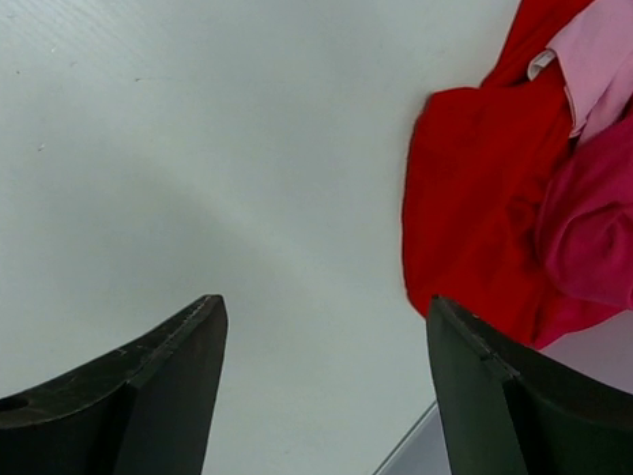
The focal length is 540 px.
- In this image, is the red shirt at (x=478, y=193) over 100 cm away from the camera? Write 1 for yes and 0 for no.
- 0
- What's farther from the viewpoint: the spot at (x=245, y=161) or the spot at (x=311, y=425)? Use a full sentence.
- Measured from the camera, the farther of the spot at (x=245, y=161) and the spot at (x=311, y=425) is the spot at (x=311, y=425).
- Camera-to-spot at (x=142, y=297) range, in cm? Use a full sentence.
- The camera is separated from the spot at (x=142, y=297) by 36.3 cm.
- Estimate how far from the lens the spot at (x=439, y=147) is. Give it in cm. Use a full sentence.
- From where the picture was taken, the spot at (x=439, y=147) is about 40.8 cm away.
